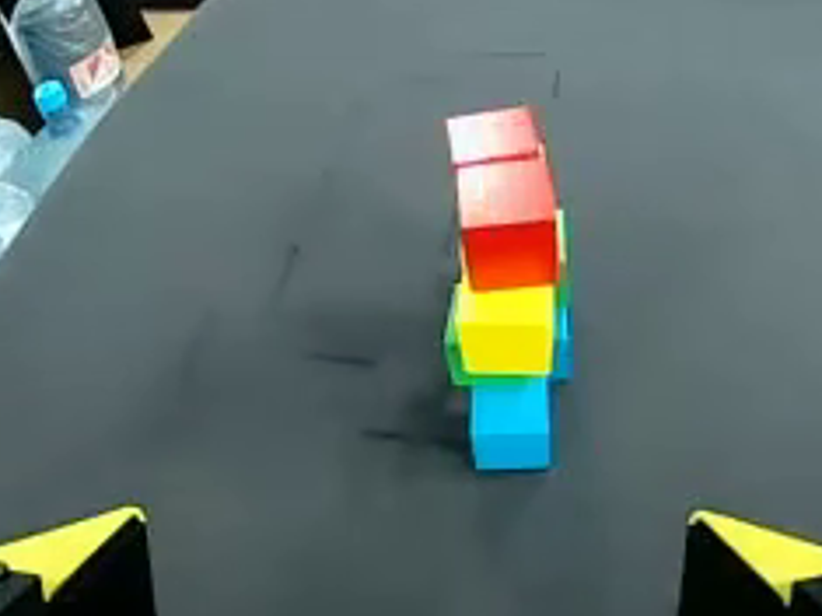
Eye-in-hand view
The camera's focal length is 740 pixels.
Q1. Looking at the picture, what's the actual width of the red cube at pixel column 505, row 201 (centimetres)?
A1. It's about 2.8 cm across.

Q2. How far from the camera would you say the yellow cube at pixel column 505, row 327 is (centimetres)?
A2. The depth is 24.1 cm.

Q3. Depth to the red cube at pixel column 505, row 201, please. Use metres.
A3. 0.232 m, roughly.

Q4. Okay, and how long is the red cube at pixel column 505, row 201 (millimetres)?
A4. close to 41 mm

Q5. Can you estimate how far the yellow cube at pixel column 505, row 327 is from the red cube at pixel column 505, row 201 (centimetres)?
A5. Around 4.2 cm.

